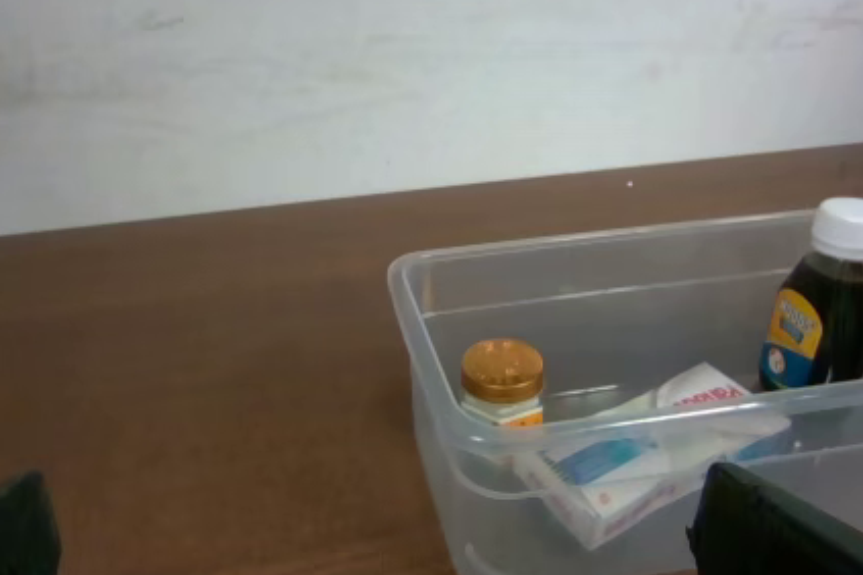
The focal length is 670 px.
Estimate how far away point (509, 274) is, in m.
0.326
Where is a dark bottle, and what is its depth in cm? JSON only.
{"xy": [825, 321], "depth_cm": 32.3}
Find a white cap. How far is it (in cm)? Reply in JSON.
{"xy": [853, 219], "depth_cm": 30.5}
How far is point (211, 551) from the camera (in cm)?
29.3
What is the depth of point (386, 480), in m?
0.328
